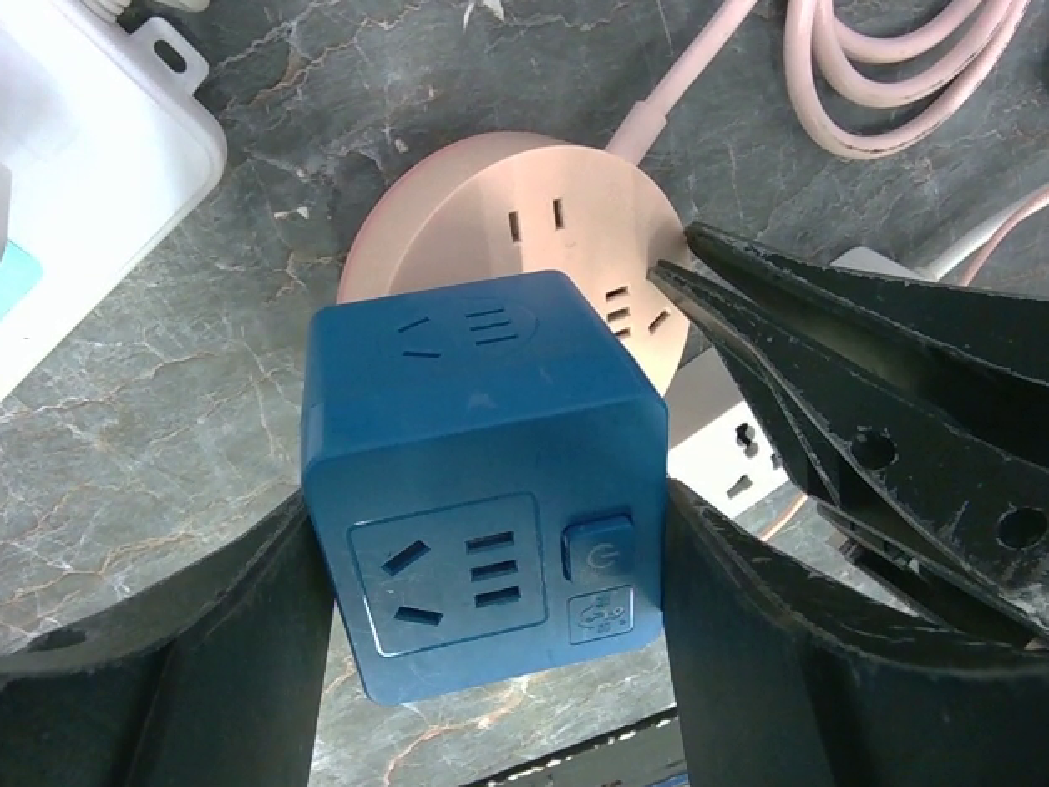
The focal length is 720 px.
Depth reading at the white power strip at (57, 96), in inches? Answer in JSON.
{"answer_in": 5.4}
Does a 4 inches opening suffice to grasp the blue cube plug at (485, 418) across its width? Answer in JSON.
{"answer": true}
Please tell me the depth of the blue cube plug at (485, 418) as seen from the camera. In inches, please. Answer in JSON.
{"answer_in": 4.4}
